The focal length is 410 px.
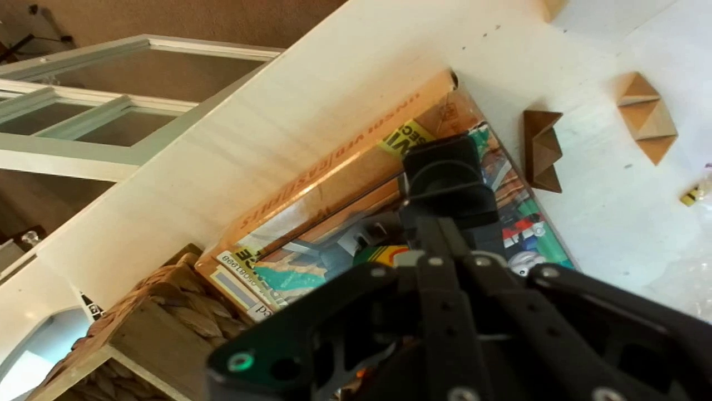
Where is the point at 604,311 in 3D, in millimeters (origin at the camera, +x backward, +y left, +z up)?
(-104, -63, -28)

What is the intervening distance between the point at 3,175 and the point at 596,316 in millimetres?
2147

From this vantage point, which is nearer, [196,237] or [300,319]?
[300,319]

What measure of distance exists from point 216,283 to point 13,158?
1.146 feet

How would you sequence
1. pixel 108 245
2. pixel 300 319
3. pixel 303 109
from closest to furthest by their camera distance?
pixel 300 319 < pixel 303 109 < pixel 108 245

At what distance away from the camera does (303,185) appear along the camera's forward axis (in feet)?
0.979

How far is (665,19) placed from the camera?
264 mm

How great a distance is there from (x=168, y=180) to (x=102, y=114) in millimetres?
388

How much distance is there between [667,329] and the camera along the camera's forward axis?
0.314 ft

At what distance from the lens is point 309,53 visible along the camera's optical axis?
0.969 ft

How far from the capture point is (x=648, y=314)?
0.332 ft

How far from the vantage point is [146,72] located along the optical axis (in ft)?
4.037

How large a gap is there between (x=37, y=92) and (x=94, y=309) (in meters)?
0.382

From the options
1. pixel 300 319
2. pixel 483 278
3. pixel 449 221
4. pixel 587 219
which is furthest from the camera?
pixel 587 219

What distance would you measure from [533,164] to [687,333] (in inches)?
8.61

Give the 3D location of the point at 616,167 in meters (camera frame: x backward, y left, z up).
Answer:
(-0.316, -0.199, 0.026)

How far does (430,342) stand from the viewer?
0.278ft

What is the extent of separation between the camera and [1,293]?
74.9 centimetres

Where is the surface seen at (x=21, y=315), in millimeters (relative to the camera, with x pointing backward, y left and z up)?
(-771, 638, -214)

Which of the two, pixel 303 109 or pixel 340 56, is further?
pixel 303 109

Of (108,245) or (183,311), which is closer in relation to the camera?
(183,311)

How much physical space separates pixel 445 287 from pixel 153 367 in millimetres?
264

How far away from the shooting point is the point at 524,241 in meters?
0.284
